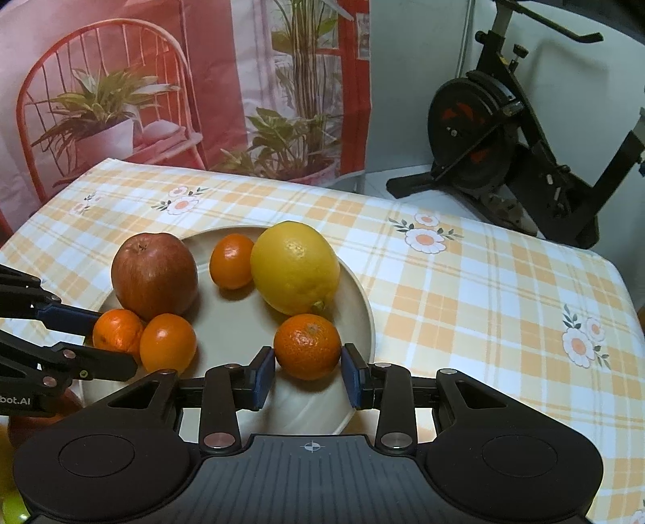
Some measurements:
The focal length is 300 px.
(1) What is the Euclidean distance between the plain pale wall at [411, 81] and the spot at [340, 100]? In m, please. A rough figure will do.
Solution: Best guess: 0.59 m.
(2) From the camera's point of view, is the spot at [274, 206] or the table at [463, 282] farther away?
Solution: My answer is the spot at [274, 206].
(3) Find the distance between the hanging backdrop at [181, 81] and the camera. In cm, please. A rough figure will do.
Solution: 50 cm or so.
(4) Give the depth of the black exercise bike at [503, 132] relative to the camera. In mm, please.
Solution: Around 763 mm.
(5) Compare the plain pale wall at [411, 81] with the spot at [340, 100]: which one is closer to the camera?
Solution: The spot at [340, 100], by the look of it.
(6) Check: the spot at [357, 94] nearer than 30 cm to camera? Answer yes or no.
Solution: No.
